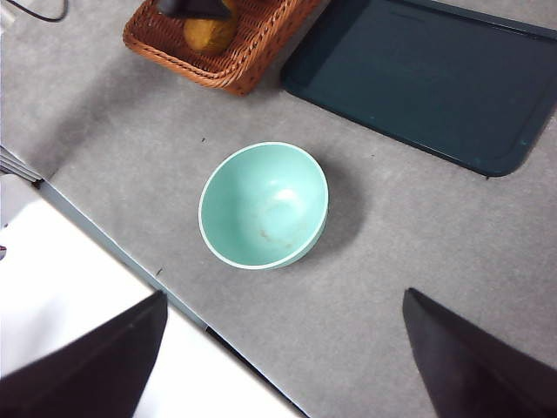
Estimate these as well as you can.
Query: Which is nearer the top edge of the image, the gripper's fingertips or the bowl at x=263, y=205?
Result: The bowl at x=263, y=205 is nearer the top of the image than the gripper's fingertips.
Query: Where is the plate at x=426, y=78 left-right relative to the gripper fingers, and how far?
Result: Best guess: 0.143 m right.
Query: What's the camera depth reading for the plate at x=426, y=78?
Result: 0.399 m.
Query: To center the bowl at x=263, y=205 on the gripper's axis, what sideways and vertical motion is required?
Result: Shift 0.023 m left and 0.069 m down.
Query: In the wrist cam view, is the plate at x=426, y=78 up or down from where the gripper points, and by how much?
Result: Nudge it 0.050 m up.
